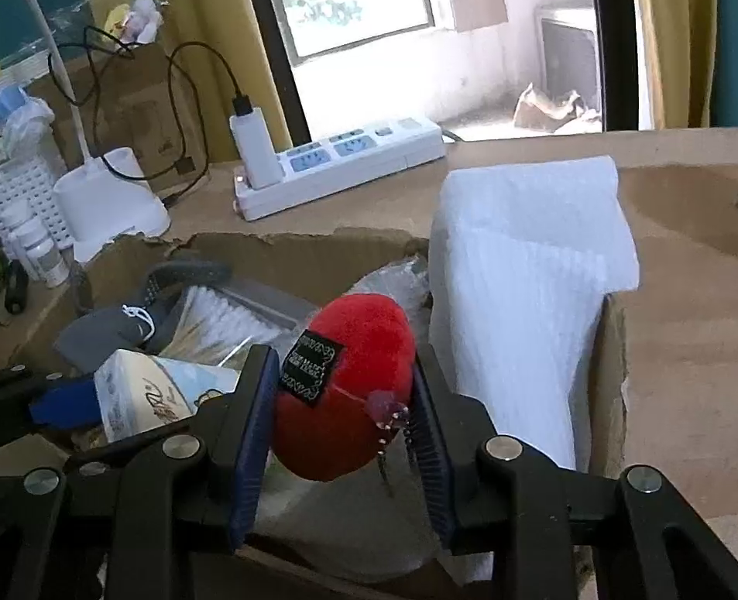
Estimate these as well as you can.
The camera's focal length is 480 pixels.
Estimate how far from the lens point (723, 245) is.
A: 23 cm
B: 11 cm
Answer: A
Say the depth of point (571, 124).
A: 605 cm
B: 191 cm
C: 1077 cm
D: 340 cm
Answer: B
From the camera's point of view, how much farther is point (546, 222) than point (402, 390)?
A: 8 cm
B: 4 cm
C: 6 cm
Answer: B
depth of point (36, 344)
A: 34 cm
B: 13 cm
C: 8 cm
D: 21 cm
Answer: D
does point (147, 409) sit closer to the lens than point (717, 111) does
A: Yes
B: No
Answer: A
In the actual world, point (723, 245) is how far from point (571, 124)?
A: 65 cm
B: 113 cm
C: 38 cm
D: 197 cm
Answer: D
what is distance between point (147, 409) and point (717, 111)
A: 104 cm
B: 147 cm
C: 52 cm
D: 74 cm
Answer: A
